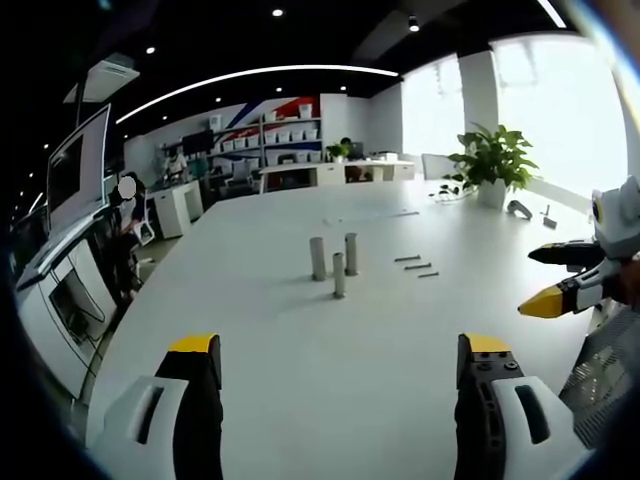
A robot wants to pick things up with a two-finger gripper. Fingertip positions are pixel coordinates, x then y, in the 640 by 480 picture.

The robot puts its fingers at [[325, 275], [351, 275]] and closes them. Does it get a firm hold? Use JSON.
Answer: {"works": true}

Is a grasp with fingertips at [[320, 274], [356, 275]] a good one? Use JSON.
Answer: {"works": true}

